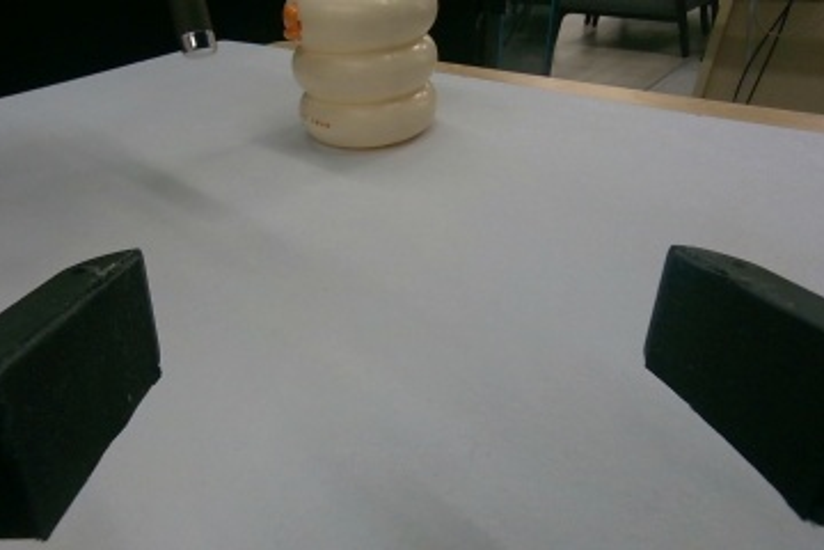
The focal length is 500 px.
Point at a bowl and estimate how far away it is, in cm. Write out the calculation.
Pixel: (369, 69)
Opposite edges: (294, 74), (431, 74)
Size in the image = 431 - 294 = 137 px
Physical size ≈ 9.4 cm
Depth = focal length * physical size / size in the image = 500 * 9.4 / 137 = 34.3 cm
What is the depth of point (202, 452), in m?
0.17
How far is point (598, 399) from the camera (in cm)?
16.8
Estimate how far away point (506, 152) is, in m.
0.33
